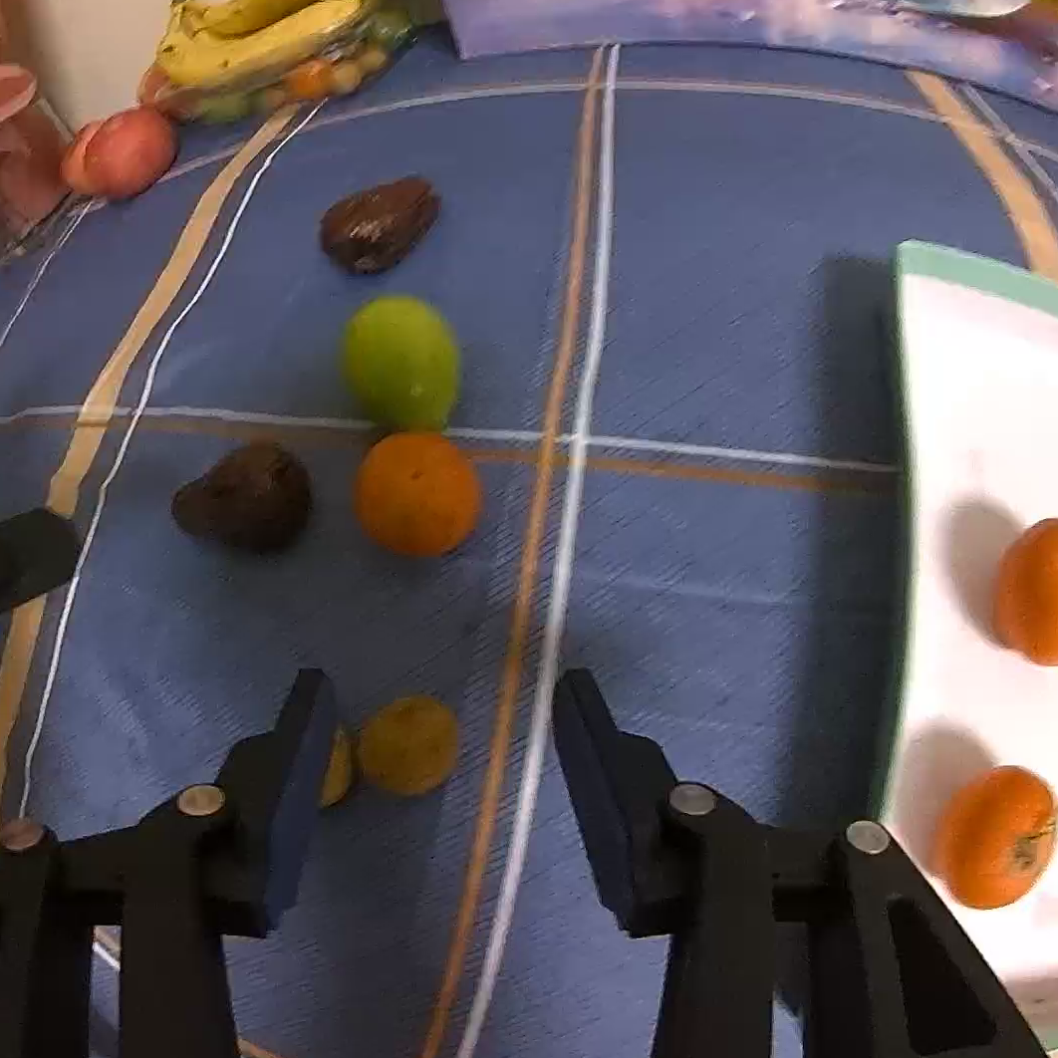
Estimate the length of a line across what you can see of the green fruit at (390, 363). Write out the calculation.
Real size ≈ 3.6 cm
Edges: (343, 363), (458, 363)
Size in the image = 458 - 343 = 115 px
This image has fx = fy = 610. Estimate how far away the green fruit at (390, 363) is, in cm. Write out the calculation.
Depth = focal length · real size / size in the image = 610 · 3.6 / 115 = 19.1 cm
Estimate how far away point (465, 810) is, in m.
0.147
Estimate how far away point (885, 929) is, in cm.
4.6
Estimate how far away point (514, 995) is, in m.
0.122
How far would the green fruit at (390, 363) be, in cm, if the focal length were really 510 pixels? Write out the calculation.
Depth = focal length · real size / size in the image = 510 · 3.6 / 115 = 16.0 cm
